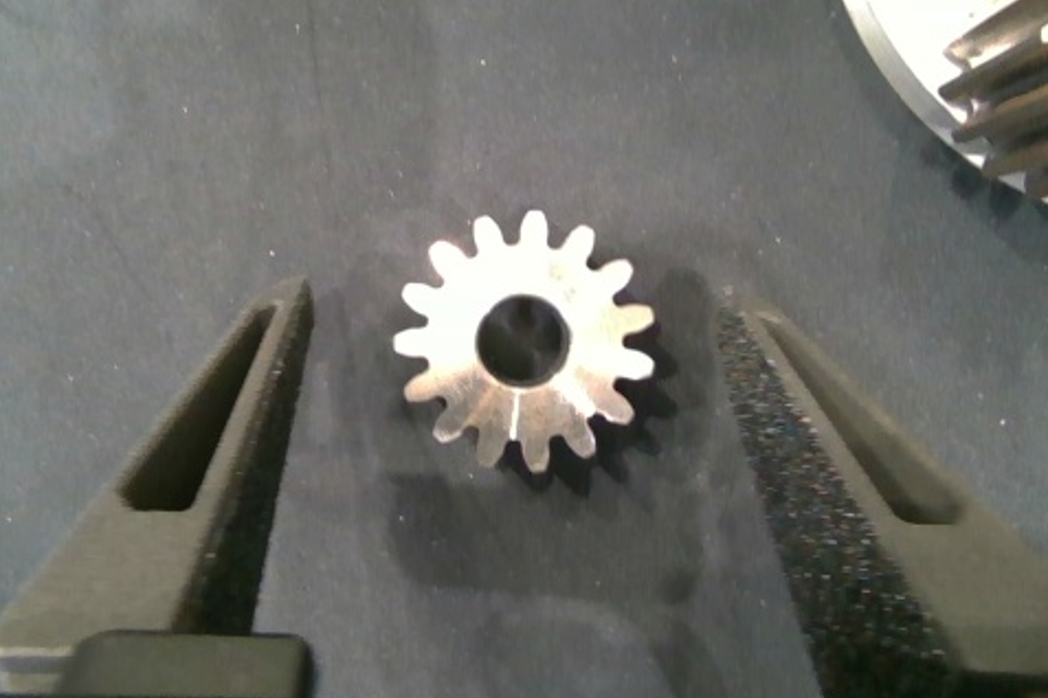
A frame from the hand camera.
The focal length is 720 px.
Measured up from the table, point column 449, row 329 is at 0.025m.
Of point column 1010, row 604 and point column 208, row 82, point column 1010, row 604 is higher.
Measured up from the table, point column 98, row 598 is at 0.077m.
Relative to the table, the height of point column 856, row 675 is 0.061m.
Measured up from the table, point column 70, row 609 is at 0.078m.
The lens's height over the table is 0.141m.
